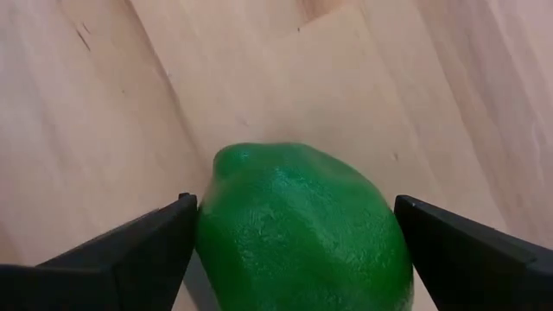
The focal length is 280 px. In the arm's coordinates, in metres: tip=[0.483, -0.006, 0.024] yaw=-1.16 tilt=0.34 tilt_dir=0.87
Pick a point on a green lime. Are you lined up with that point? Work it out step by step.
Green lime: pixel (302, 228)
Where the gripper would land: (301, 205)
Error right in the picture ~ 0.002 m
Error up in the picture ~ 0.001 m
Picture right, in the arm's axes = (cos(yaw), sin(yaw)) = (cos(-1.16), sin(-1.16)) = (0.399, -0.917)
Picture up, in the arm's axes = (-sin(yaw), cos(yaw)) = (0.917, 0.399)
Move = error right * picture right + error up * picture up = 0.002 * (0.399, -0.917) + 0.001 * (0.917, 0.399) = (0.002, -0.001) m
Target = tip + move = (0.483, -0.006) + (0.002, -0.001) = (0.485, -0.007) m
Distance to move = sqrt(0.002**2 + (-0.001)**2) = 0.002 m
Lined up (within 0.02 m)? 0.002 < 0.02, so yes
